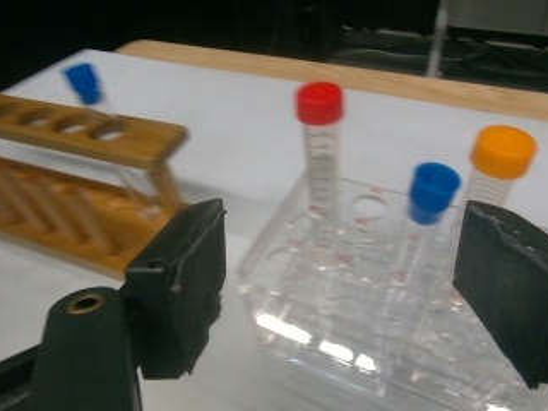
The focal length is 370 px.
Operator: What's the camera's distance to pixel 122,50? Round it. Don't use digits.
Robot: Sixty-one centimetres
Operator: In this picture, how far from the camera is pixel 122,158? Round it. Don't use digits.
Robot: Twenty-one centimetres
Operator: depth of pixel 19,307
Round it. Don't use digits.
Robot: Twenty-five centimetres
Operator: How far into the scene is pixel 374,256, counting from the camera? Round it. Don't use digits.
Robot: Sixteen centimetres
